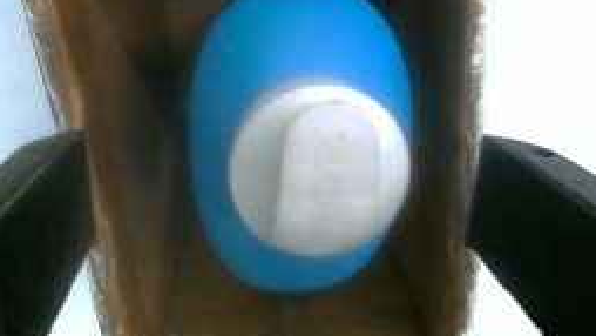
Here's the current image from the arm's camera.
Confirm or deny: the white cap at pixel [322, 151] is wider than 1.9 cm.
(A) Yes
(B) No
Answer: (A)
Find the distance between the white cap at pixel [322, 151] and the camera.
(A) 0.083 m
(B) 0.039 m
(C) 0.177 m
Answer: (A)
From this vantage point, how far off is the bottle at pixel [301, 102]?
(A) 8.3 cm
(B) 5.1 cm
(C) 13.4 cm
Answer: (A)
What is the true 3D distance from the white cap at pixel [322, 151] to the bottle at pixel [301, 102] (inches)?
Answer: 0.3 in.
